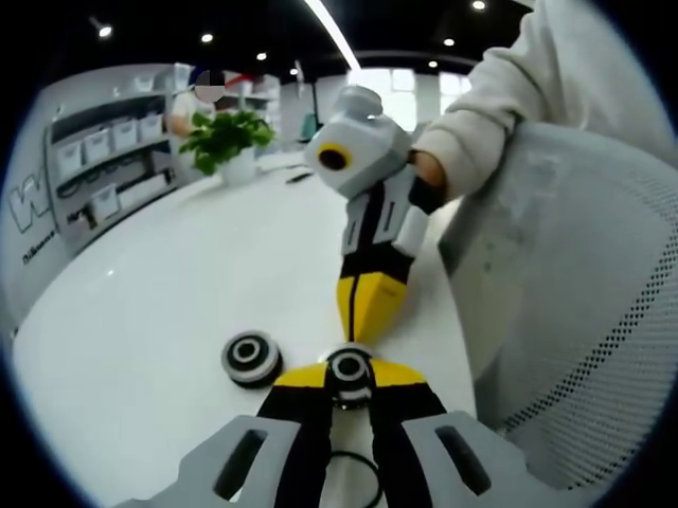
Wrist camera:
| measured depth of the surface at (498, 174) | 0.212 m. |
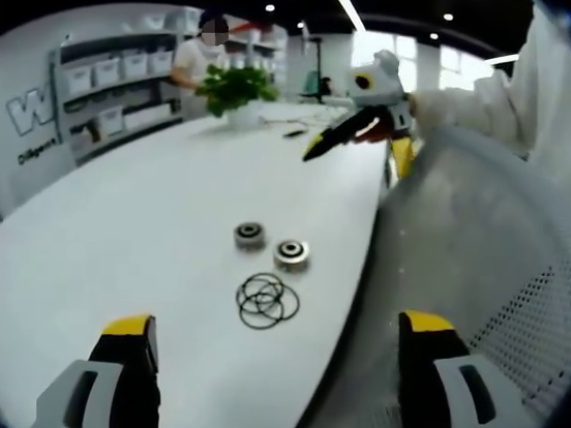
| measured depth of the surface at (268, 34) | 3.252 m. |
